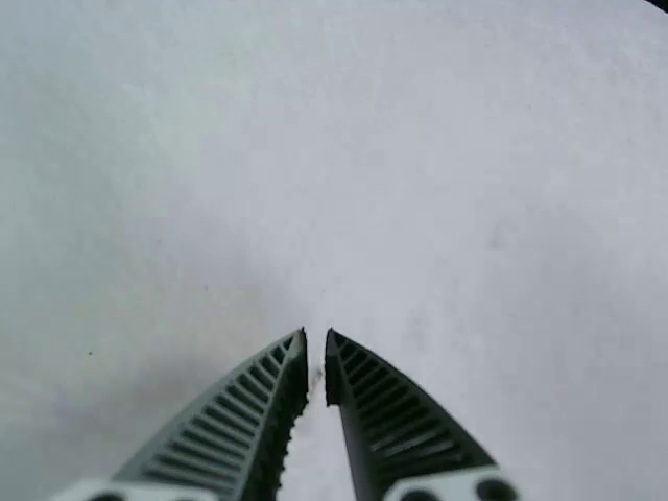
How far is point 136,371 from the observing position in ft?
0.503

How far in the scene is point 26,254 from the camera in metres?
0.159

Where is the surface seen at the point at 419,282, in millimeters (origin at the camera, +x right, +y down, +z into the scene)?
(34, 12, 186)

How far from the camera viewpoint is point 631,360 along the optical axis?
0.637 feet

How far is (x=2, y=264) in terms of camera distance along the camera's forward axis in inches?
6.14

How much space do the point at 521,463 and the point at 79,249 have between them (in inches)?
6.80

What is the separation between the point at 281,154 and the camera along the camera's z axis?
19.3 cm

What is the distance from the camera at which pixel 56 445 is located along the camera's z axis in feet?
0.466

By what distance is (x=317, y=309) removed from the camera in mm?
174

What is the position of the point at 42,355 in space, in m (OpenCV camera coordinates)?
(-0.092, 0.033, 0.150)

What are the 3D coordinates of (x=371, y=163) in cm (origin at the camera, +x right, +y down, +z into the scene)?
(1.6, -3.8, 20.1)

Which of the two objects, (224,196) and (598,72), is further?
(598,72)

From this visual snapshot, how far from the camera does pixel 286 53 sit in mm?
212

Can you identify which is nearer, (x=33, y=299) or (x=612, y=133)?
(x=33, y=299)

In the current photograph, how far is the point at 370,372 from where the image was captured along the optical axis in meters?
0.104

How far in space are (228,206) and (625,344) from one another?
17.2cm

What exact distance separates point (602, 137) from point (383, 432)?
21.3 centimetres

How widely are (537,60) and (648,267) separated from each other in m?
0.117

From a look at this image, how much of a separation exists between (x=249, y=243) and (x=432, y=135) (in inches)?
3.85

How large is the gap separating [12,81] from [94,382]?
0.119 meters

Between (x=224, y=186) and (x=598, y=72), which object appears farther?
(x=598, y=72)
